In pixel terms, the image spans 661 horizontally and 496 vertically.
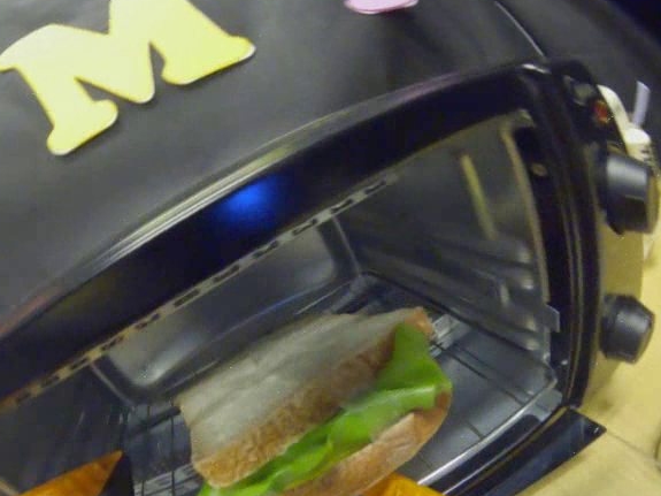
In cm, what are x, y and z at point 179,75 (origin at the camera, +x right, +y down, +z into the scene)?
(-18.4, -29.2, 45.0)

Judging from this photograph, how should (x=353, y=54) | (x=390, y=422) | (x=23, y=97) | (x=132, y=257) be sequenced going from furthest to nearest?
(x=353, y=54) → (x=23, y=97) → (x=390, y=422) → (x=132, y=257)

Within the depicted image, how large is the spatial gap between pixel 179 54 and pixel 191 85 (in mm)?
67

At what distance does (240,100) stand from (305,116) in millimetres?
94

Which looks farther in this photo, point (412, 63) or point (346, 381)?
point (412, 63)

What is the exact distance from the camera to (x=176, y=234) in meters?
0.07

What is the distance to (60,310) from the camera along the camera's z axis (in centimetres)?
6.0

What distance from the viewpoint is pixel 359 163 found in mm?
82

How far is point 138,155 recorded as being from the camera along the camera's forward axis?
43.5 centimetres

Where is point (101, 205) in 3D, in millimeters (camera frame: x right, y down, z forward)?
(-293, -76, 421)

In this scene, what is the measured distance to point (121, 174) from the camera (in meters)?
0.43

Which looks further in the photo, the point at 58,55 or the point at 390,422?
the point at 58,55

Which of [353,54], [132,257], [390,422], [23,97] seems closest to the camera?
[132,257]

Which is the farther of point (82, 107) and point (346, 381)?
point (82, 107)

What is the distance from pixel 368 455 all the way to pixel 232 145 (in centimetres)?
46.9

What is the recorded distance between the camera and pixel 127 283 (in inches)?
2.60

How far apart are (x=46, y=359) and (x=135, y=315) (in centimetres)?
2.5

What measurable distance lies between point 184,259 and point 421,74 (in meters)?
0.66

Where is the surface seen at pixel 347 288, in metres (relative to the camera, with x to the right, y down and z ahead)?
(0.016, 0.040, 0.336)

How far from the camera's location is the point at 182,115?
0.45m

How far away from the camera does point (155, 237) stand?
0.07 m

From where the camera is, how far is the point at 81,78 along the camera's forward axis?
40.0 cm

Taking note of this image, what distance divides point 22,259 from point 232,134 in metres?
0.36
